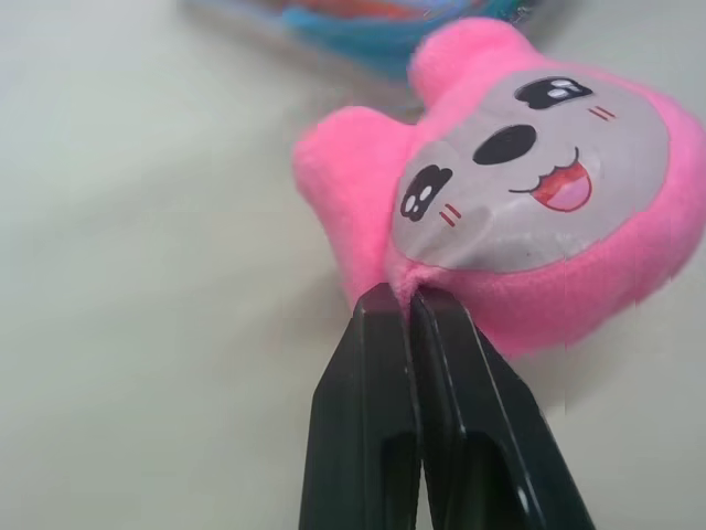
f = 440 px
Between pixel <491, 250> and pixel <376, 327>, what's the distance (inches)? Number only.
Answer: 1.1
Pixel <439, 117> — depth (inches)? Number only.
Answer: 4.7
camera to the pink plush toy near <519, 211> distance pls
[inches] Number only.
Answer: 3.3
